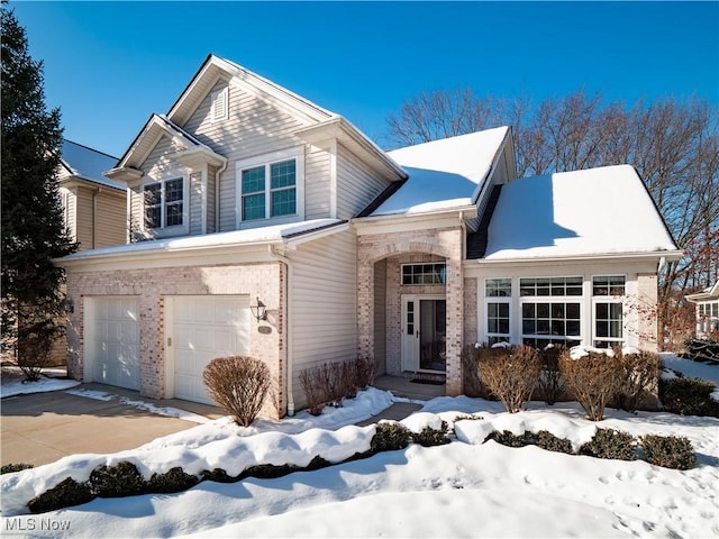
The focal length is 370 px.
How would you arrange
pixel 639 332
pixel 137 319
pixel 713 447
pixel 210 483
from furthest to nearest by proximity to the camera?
pixel 137 319 → pixel 639 332 → pixel 713 447 → pixel 210 483

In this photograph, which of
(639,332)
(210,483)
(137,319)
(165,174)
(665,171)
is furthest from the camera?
(665,171)

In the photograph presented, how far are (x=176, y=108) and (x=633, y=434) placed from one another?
44.8 feet

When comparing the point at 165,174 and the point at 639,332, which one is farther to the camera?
the point at 165,174

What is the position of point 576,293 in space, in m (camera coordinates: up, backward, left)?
(-0.56, -8.45, -5.00)

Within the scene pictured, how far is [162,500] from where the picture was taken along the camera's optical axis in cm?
400

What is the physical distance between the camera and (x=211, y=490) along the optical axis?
4.17 m

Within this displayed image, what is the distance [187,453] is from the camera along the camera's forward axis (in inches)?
174

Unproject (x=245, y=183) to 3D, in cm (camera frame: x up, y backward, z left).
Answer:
(246, -1052, 327)

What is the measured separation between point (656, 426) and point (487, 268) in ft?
14.3

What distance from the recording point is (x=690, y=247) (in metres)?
7.47

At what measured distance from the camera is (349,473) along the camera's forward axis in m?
4.66

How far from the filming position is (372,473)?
470 cm

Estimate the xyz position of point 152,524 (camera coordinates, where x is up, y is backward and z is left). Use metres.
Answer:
(-2.57, -3.69, 2.08)

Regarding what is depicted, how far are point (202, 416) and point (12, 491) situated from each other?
3.75 meters

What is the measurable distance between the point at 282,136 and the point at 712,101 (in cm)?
2288

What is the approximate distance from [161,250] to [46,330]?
631cm

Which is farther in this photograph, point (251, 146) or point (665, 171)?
point (665, 171)

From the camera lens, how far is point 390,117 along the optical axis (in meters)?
23.9

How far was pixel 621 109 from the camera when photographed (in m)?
20.2

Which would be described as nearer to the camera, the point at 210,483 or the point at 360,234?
the point at 210,483

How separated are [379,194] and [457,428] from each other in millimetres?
7320

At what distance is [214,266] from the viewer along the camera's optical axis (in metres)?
7.85
